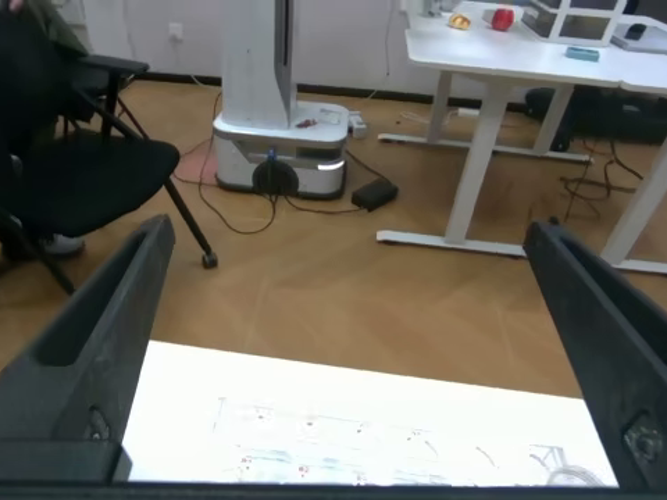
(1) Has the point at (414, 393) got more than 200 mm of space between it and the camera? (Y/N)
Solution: Y.
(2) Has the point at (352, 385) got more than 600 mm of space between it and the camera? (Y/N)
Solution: N.
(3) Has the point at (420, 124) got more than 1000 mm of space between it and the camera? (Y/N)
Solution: Y.
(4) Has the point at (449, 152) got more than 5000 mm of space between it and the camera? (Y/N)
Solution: N.
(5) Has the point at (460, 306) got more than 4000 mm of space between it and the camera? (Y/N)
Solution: N.
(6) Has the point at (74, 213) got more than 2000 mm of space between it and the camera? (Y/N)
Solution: N.
